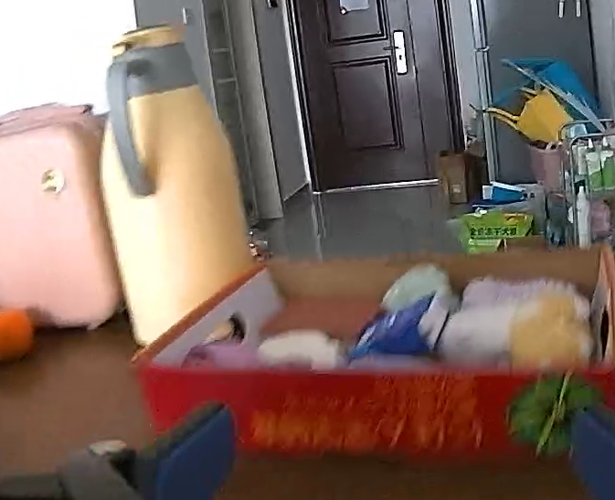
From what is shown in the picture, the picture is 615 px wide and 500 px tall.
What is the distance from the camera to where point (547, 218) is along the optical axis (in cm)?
264.4

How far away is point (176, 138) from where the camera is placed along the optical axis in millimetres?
629

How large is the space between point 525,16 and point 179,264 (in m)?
2.753

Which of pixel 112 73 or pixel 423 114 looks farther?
pixel 423 114

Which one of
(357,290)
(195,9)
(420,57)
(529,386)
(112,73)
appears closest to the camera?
(529,386)

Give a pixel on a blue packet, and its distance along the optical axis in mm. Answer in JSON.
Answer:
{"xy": [397, 331], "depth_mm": 512}

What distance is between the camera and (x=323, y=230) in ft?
13.448

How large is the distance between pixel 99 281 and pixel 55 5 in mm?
2668

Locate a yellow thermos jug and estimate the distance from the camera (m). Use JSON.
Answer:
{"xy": [173, 189], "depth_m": 0.632}

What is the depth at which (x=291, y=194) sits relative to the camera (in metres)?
4.928

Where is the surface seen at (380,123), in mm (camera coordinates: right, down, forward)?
(531, -933, 4969)

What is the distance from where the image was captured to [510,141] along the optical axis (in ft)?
10.075

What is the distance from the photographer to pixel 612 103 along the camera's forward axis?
2520 millimetres

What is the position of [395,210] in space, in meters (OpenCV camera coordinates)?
(0.553, -0.248, 4.283)

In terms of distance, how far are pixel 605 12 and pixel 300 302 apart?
7.878 feet

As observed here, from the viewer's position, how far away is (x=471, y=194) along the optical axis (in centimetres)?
414.4

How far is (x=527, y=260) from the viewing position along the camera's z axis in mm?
573

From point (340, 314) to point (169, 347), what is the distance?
6.51 inches

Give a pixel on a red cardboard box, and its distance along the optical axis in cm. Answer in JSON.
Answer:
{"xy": [387, 409], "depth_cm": 40.6}

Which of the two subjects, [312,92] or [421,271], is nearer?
[421,271]
